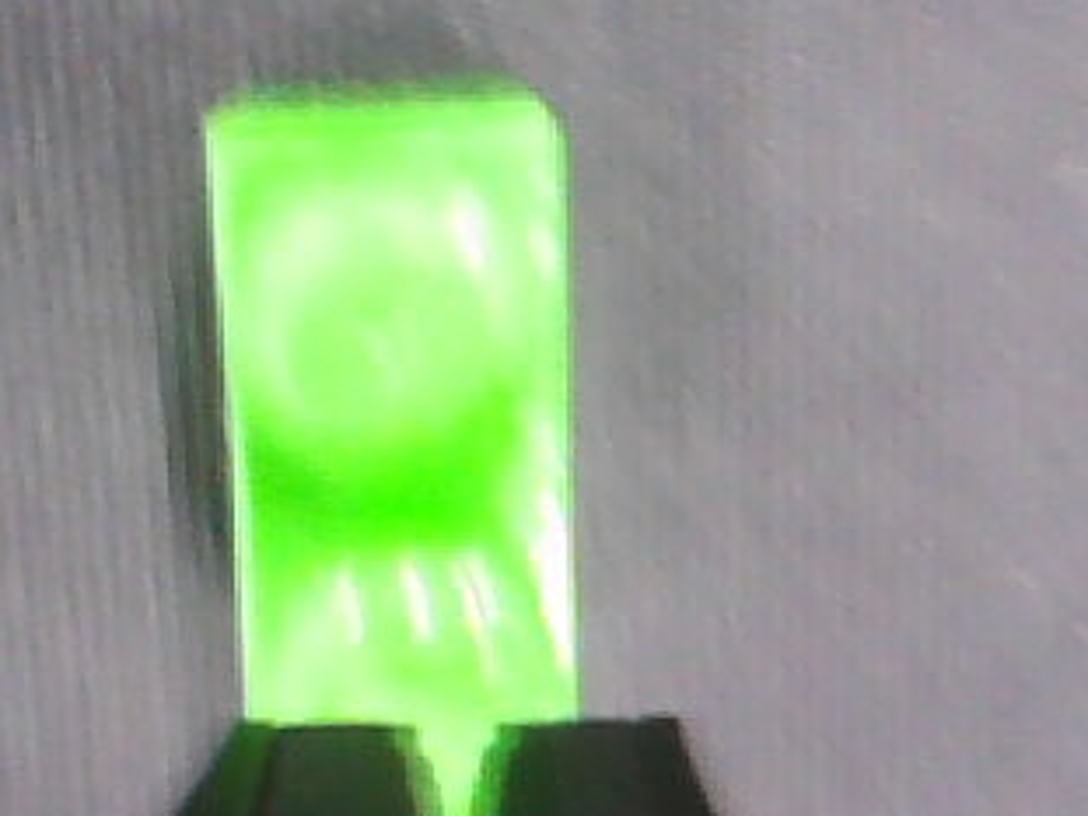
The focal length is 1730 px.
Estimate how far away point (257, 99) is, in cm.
18.0
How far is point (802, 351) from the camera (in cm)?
18.6
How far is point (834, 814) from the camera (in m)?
0.20
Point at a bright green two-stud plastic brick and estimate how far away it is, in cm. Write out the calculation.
Position in the image: (390, 218)
Edge pixels: (234, 485), (566, 476)
Size in the image = sqrt((566 - 234)^2 + (485 - 476)^2) = 332 px
Actual size ≈ 3.0 cm
Distance from the camera = focal length * actual size / size in the image = 1730 * 3.0 / 332 = 15.6 cm
